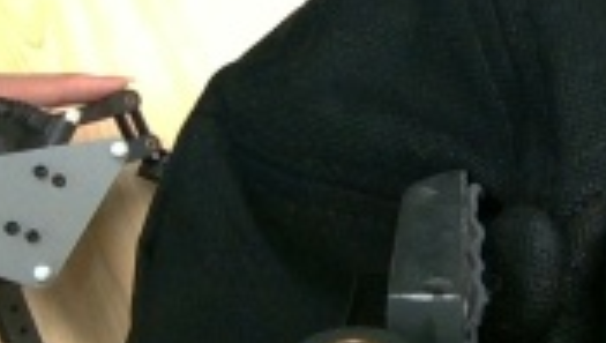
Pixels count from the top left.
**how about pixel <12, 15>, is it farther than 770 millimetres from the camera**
No.

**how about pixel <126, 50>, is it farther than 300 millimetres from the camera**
Yes.

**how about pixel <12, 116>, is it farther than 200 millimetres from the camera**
Yes.

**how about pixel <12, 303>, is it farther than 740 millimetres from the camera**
No.

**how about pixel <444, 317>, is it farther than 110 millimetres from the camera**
No.

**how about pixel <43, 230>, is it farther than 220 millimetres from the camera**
Yes.

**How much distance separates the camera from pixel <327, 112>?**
Estimated at 115 millimetres.

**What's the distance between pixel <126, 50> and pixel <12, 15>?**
Close to 68 millimetres.

